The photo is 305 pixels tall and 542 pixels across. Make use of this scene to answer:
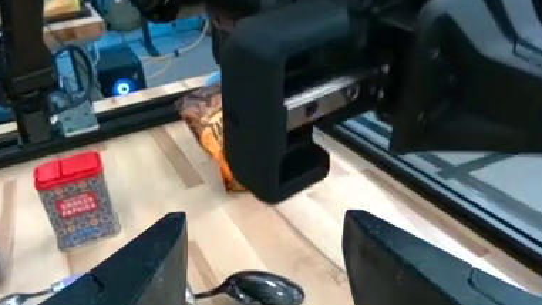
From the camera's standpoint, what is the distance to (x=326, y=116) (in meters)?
0.163

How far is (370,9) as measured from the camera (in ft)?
0.575

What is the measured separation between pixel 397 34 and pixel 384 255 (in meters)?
0.098

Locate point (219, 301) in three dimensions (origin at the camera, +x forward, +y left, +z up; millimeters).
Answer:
(382, 43, -124)

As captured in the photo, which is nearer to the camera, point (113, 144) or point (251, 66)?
point (251, 66)

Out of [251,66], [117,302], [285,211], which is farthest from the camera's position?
[285,211]

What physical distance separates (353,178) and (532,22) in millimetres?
362

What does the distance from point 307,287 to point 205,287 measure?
88mm

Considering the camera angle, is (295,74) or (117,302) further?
(295,74)

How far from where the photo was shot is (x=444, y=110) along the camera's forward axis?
174 millimetres

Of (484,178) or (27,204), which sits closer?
(27,204)

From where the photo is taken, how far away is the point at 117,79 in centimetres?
241.4

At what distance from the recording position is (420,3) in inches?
7.20

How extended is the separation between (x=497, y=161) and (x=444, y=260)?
7.694 ft

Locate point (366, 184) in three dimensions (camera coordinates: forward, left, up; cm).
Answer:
(52.2, -10.4, -3.5)

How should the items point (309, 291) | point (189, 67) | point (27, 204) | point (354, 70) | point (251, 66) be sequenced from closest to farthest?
point (251, 66) → point (354, 70) → point (309, 291) → point (27, 204) → point (189, 67)

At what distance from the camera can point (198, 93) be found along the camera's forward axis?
0.512 m

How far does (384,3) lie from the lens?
0.585 feet

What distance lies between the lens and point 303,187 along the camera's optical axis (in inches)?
6.55

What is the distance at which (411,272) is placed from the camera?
0.081 m

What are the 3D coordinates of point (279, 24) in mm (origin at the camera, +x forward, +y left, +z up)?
(133, -2, 36)

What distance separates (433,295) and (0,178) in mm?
661

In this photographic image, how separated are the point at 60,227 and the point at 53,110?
277 mm
